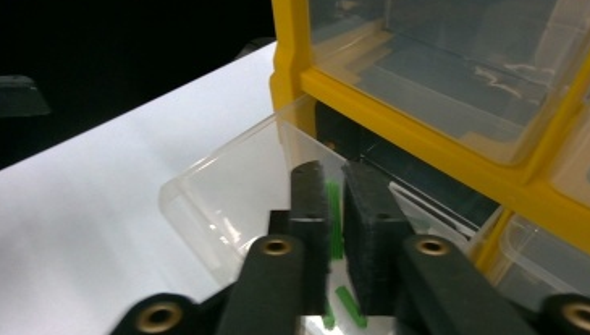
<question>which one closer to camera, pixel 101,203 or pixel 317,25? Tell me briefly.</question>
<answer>Closer: pixel 317,25</answer>
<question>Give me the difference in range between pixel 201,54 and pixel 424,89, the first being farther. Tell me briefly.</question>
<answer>102.8 cm behind.</answer>
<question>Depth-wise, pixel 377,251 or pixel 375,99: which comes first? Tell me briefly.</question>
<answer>Pixel 377,251.</answer>
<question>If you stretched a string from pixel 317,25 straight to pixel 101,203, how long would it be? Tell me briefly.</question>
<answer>approx 24.8 cm</answer>
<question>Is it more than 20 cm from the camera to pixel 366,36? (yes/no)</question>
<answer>No</answer>
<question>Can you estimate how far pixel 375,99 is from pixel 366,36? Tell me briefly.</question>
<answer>I'd say 2.9 cm.</answer>
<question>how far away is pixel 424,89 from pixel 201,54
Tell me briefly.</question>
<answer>114.4 cm or so.</answer>
